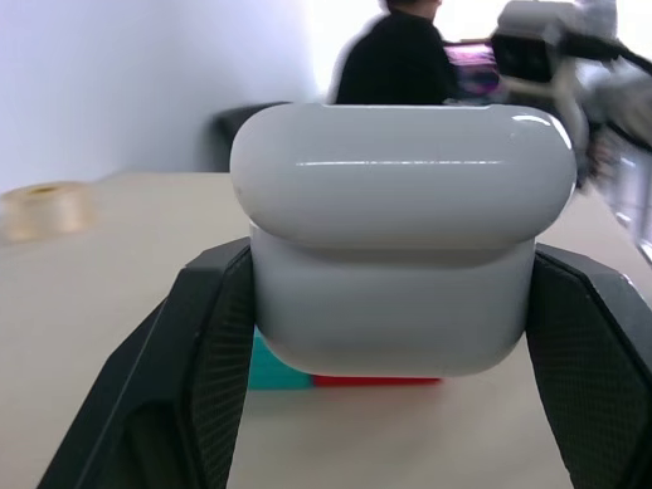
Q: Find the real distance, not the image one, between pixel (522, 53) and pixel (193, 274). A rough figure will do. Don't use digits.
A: Twenty-nine centimetres
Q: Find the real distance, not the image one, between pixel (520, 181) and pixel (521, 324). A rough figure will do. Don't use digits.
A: Three centimetres
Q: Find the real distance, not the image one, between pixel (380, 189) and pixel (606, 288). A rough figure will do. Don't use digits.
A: Four centimetres
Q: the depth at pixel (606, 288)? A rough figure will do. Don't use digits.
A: Seven centimetres
